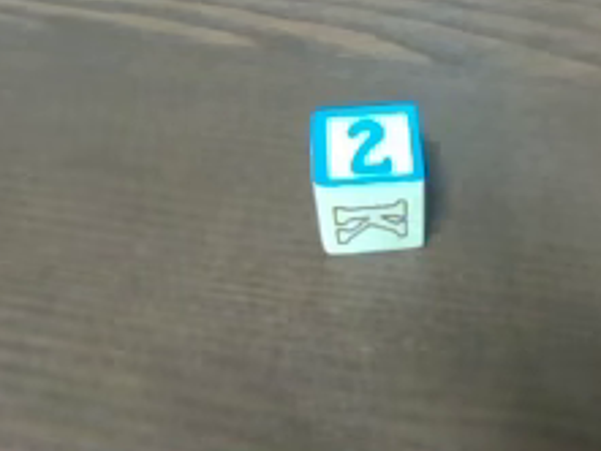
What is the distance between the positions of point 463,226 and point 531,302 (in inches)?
1.29

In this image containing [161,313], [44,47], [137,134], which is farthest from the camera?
[44,47]

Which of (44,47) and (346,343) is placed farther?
(44,47)

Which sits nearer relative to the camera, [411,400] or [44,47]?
[411,400]

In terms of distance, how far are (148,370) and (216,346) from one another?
0.02 metres

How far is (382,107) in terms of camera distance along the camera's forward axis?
247 mm

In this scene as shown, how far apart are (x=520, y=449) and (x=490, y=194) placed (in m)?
0.08

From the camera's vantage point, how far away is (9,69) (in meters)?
0.32

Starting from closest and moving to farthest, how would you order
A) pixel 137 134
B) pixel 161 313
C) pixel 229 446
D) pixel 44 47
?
pixel 229 446 < pixel 161 313 < pixel 137 134 < pixel 44 47

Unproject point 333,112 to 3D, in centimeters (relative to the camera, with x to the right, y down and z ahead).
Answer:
(1.0, -3.1, 25.0)

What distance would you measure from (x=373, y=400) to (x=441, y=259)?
4.8 cm

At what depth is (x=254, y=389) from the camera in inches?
9.29

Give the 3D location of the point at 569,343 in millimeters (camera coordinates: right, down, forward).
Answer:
(73, 32, 231)

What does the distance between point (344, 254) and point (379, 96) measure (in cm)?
6.6

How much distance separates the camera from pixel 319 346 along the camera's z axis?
0.790 ft

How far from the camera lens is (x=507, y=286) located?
0.24m

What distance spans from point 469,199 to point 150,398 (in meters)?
0.11

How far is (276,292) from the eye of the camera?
0.25 meters

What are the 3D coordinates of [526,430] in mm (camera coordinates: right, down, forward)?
(57, 52, 218)

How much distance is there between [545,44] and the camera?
30.5 cm

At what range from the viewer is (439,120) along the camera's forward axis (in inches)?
11.33

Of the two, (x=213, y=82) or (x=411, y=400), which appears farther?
(x=213, y=82)

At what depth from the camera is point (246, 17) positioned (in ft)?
1.08
